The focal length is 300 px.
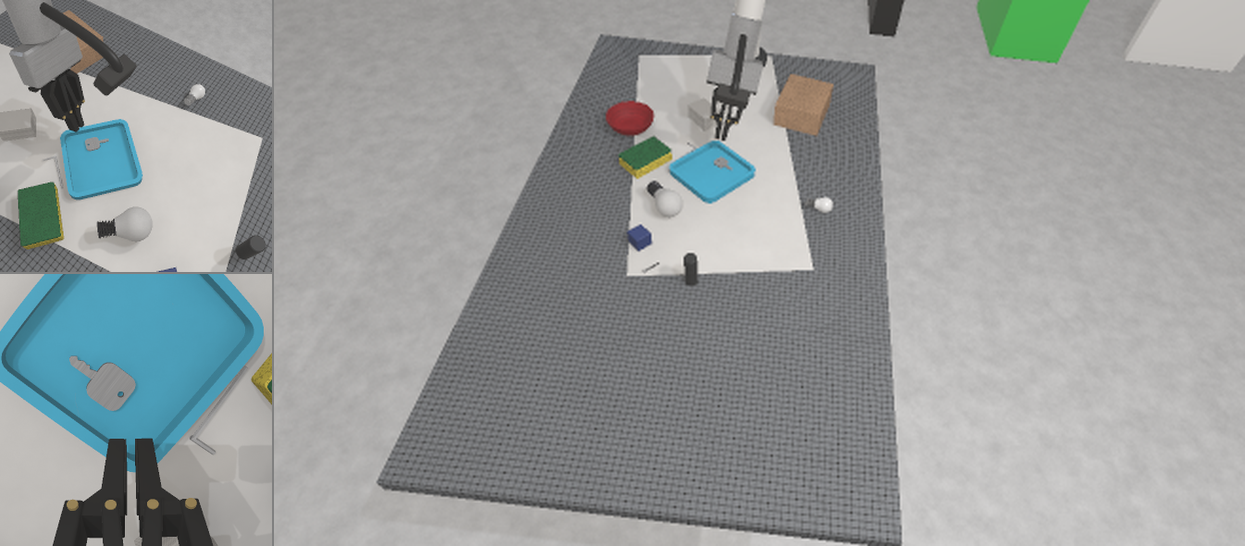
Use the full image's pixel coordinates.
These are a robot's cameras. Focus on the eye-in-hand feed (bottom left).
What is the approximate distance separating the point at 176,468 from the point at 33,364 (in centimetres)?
12.2

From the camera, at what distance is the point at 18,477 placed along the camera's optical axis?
0.194 metres

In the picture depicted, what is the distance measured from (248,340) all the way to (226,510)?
141mm

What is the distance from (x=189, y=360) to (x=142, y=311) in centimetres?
4.3

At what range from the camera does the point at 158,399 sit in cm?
19.3

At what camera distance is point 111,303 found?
0.169 metres

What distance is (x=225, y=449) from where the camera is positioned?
21.9 cm

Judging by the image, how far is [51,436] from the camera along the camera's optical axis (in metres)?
0.190

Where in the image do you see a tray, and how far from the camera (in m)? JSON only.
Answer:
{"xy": [131, 325], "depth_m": 0.175}

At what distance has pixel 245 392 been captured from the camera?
0.680 ft

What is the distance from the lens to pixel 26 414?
18.2 cm

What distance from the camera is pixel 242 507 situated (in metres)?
0.242

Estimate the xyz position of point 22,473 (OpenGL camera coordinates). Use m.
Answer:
(-0.078, -0.043, -0.194)

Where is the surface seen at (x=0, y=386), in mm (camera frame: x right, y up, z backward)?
(-83, 15, -174)

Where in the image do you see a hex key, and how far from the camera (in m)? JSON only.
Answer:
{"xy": [214, 412], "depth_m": 0.204}
